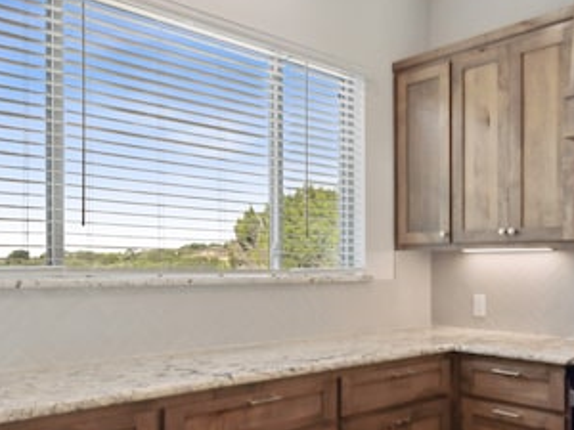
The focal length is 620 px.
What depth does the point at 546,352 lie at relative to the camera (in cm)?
250

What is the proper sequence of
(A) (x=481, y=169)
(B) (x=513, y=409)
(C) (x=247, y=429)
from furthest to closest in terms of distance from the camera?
(A) (x=481, y=169) → (B) (x=513, y=409) → (C) (x=247, y=429)

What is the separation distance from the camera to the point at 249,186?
2874 mm

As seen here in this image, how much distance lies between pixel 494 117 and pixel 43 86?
194cm

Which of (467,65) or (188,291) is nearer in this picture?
(188,291)

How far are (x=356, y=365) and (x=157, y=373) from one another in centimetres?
76

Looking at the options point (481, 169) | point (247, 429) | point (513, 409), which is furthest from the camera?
point (481, 169)

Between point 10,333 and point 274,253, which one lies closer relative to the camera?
point 10,333

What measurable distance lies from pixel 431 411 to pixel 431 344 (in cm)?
30

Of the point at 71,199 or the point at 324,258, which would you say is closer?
the point at 71,199

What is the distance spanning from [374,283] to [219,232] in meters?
0.99

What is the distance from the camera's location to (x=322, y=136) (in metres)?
3.20

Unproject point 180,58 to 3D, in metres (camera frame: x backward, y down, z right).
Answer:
(-2.68, -0.64, -0.43)

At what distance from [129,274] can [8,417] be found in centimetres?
91

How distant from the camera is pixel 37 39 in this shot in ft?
7.59

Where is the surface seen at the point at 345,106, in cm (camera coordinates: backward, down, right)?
(-332, -57, 32)

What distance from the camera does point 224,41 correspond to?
9.28 feet

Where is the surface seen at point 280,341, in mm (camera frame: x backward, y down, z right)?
(-2870, 588, -25)

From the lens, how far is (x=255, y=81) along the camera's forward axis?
2923mm

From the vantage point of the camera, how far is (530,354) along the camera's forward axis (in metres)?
2.47

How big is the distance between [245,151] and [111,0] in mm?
798

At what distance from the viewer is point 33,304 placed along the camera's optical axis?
2210mm

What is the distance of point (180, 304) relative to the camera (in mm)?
2569
